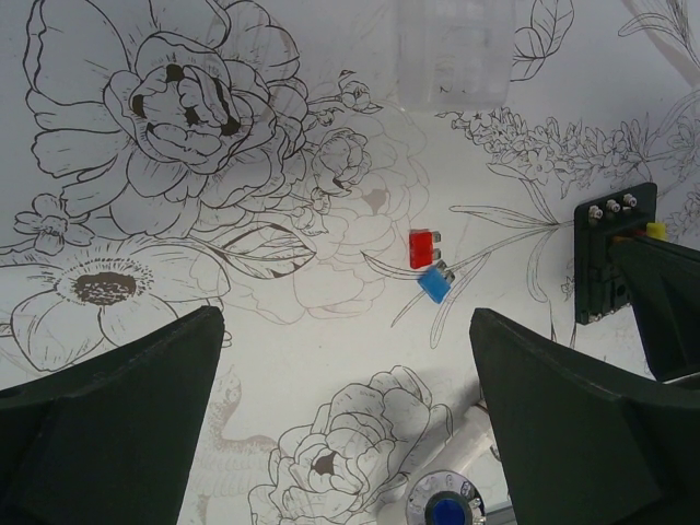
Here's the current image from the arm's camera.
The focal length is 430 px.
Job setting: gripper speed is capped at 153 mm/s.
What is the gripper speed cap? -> The gripper speed is capped at 153 mm/s.
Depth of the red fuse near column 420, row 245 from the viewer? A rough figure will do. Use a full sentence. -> The depth of the red fuse near column 420, row 245 is 23 cm.
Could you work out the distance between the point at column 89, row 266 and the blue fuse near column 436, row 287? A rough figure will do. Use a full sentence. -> The 3D distance between the point at column 89, row 266 and the blue fuse near column 436, row 287 comes to 17 cm.
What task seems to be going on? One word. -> Assembly
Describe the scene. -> A wrist camera looks down past two dark gripper fingers at a white surface printed with line-drawn flowers. A red and a blue fuse lie near the middle, with a clear plastic container at the top. On the right, a black block with metal studs sits by another dark gripper, and part of a white robot arm shows at the bottom.
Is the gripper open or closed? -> Open
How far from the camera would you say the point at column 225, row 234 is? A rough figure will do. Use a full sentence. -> The point at column 225, row 234 has a depth from the camera of 19 cm.
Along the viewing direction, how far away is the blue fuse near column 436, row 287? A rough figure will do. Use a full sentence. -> From the viewpoint of this photo, the blue fuse near column 436, row 287 is 24 cm away.
